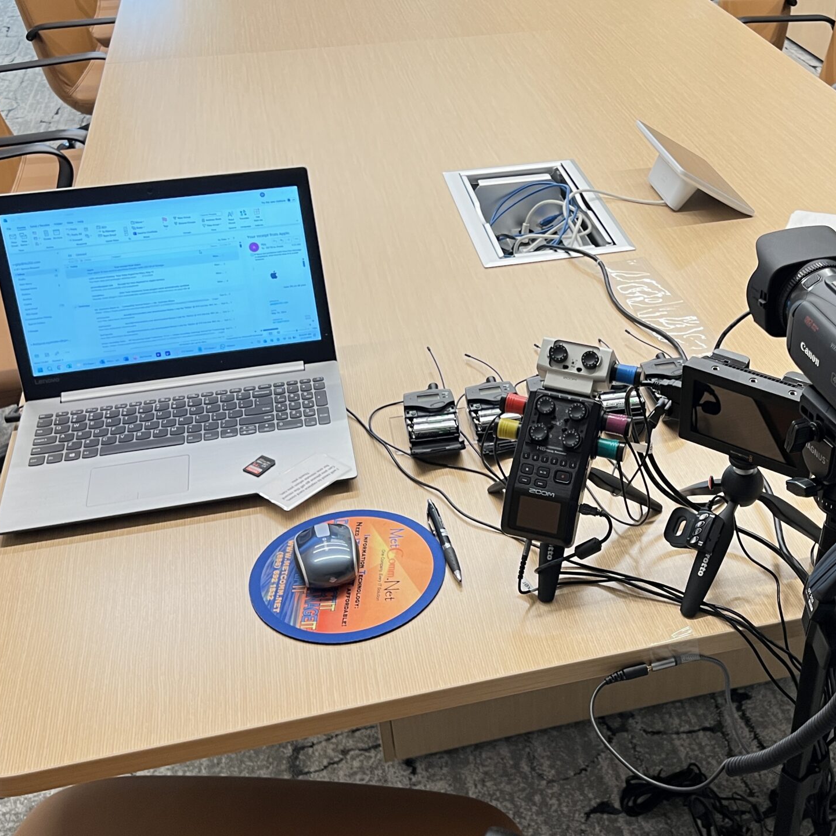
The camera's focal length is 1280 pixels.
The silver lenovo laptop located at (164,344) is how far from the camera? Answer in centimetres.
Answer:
I'd say 137.8 centimetres.
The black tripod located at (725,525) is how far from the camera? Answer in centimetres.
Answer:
I'd say 115.6 centimetres.
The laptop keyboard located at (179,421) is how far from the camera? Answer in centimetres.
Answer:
I'd say 135.4 centimetres.
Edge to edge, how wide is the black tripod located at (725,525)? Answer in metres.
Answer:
About 0.129 metres, judging by the image.
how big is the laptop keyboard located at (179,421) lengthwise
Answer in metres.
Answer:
It comes to about 0.312 metres.
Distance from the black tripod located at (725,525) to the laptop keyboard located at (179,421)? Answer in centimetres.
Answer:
Around 59.6 centimetres, point to point.
